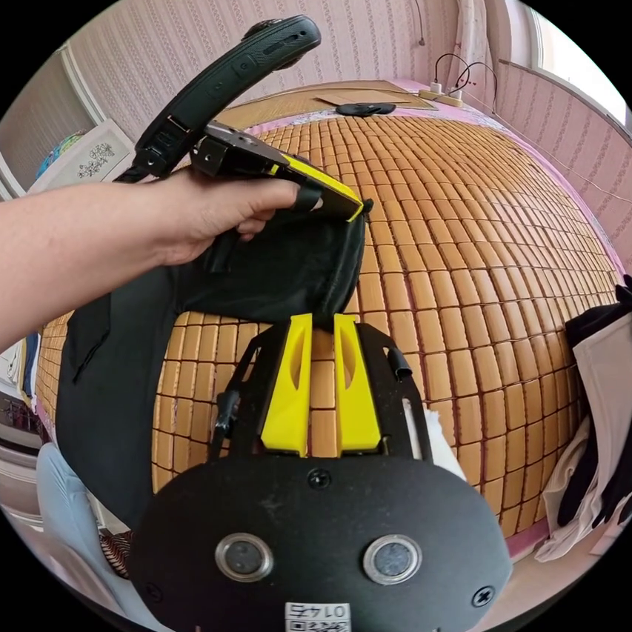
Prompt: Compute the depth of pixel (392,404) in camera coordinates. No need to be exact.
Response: 7 cm.

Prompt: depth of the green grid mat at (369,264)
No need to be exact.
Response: I can't spot any green grid mat.

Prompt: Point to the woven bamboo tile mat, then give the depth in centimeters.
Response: (467,250), 19 cm

